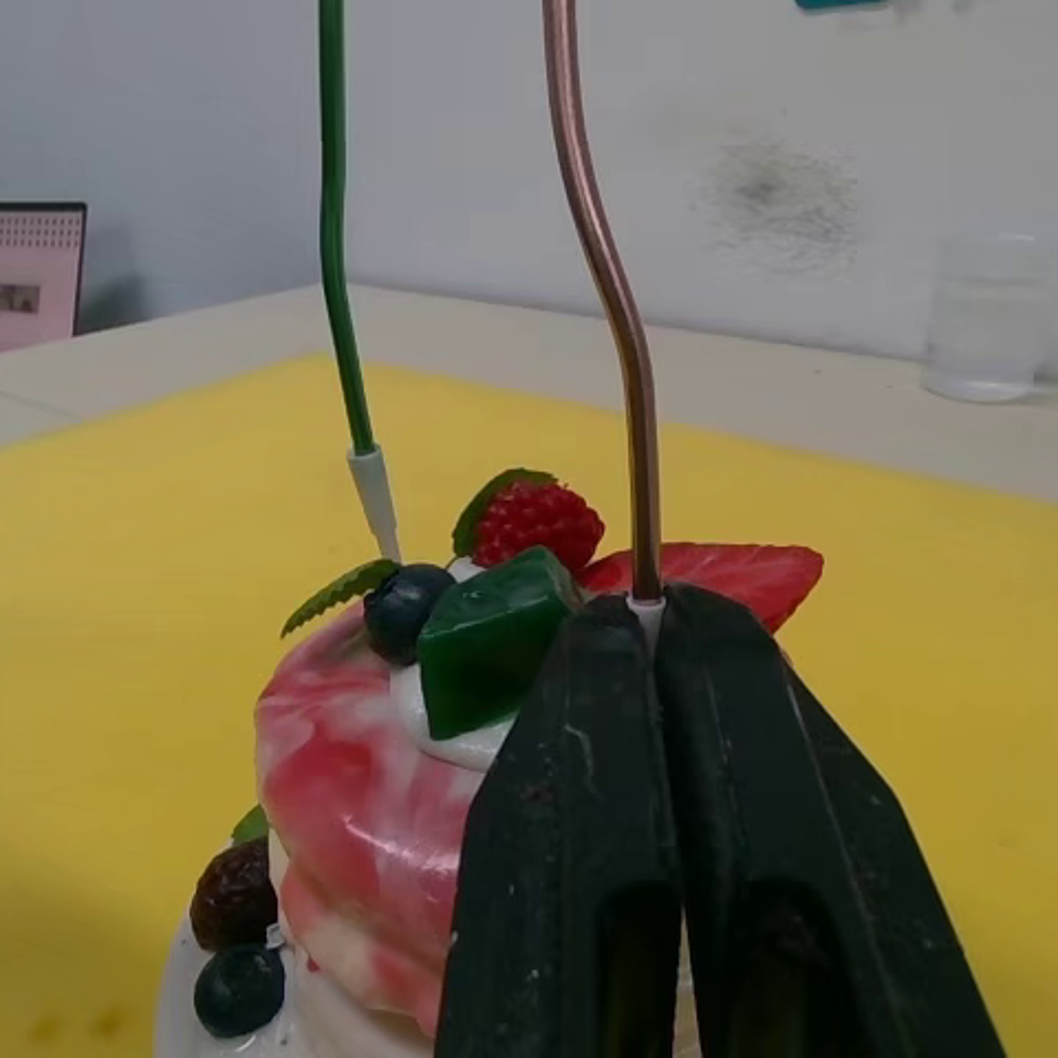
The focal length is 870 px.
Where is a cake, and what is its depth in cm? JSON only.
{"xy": [386, 710], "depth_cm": 12.1}
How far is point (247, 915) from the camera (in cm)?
14.7
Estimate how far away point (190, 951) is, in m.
0.151
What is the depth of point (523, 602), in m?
0.111
